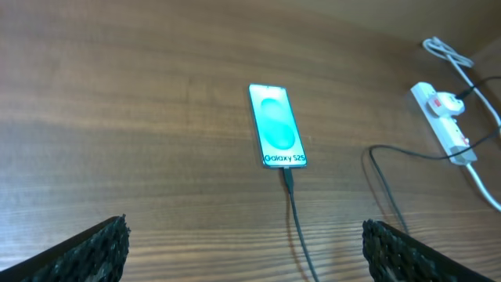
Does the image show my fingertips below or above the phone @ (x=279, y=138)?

below

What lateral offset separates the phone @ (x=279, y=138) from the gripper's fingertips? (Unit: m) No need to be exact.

0.04 m to the right

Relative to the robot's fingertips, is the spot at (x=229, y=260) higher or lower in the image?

lower

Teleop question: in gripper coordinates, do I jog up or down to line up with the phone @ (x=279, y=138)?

down

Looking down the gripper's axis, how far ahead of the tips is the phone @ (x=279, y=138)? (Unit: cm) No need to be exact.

~27 cm

